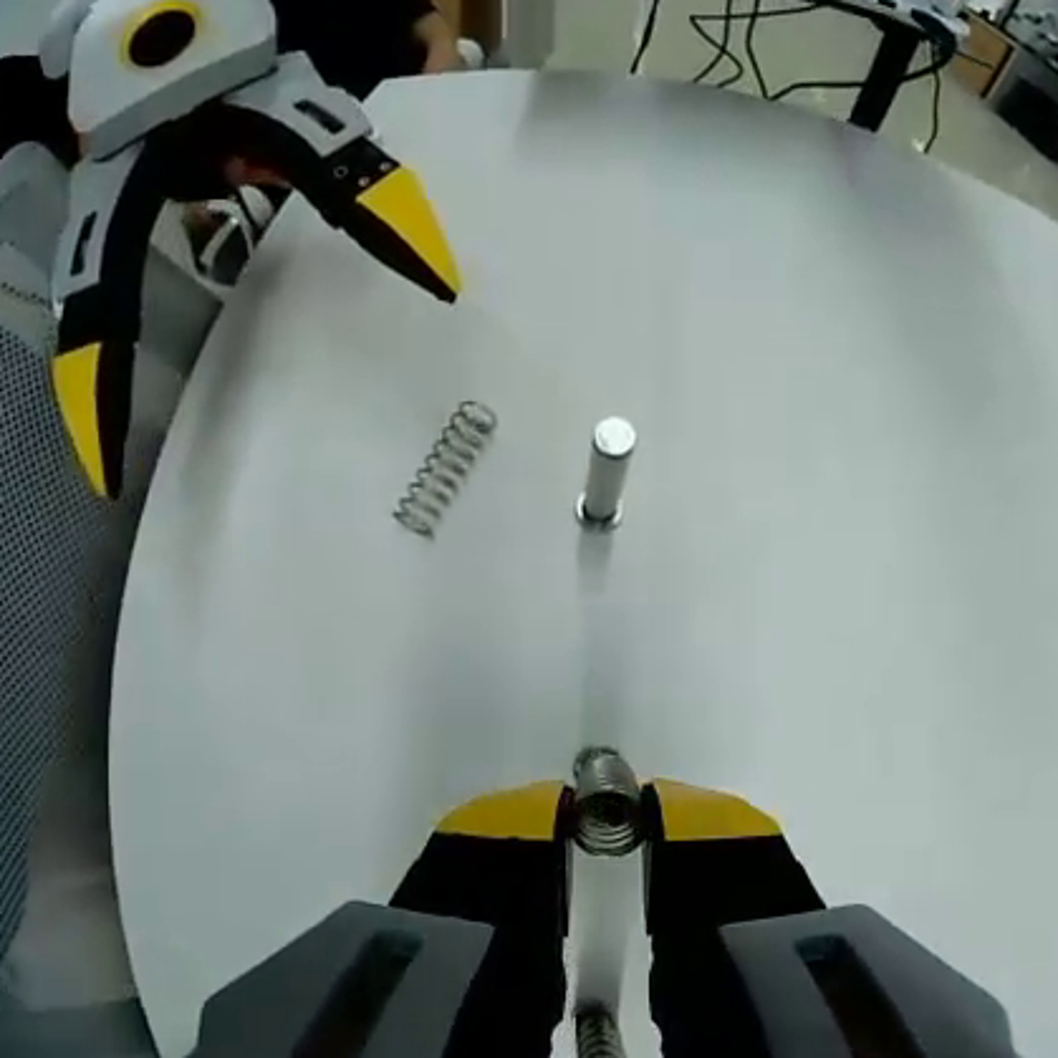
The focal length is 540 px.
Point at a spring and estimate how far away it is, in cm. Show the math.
Pixel: (470, 425)
Opposite edges: (409, 529), (484, 404)
Size in pixels = sqrt((484 - 409)**2 + (529 - 404)**2) = 146 px
True size ~ 5.5 cm
Depth = focal length * true size / size in pixels = 540 * 5.5 / 146 = 20.3 cm
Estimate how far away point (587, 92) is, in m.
0.292
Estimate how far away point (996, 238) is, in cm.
28.6
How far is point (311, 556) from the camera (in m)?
0.181
